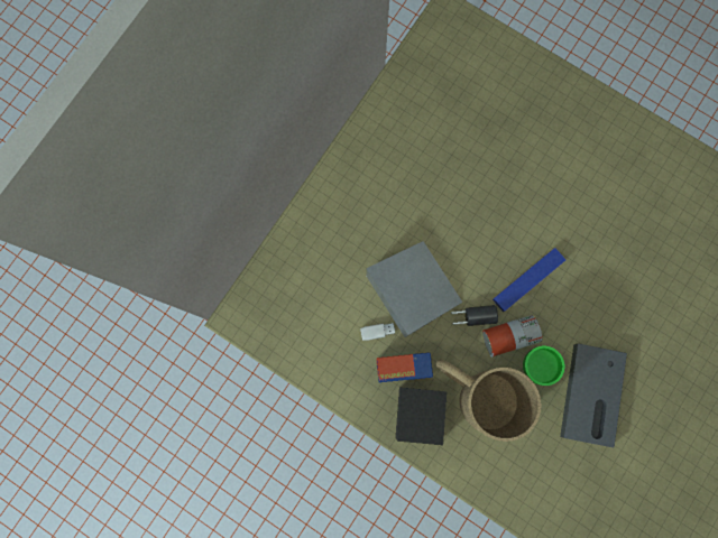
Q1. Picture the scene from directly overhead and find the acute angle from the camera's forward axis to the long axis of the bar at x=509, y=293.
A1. around 53°

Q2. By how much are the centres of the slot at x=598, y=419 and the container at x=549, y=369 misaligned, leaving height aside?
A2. around 86 mm

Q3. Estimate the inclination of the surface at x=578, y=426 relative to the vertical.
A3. around 90°

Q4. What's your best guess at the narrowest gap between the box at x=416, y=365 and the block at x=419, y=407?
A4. around 8 mm

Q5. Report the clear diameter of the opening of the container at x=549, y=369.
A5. around 40 mm

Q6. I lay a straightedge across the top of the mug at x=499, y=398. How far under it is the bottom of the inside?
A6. around 89 mm

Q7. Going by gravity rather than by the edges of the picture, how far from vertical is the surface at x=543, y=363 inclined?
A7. around 90°

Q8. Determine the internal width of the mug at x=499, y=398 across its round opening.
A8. around 70 mm

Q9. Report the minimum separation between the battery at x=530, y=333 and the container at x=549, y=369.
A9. around 4 mm

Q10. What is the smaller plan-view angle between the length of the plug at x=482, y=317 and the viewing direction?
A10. around 87°

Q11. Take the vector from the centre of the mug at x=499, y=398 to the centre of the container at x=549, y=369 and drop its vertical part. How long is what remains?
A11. around 75 mm

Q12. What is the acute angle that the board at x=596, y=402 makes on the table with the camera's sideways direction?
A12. around 79°

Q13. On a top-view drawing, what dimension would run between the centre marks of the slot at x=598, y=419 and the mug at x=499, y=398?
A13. around 125 mm

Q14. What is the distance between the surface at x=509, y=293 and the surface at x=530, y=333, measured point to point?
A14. around 56 mm

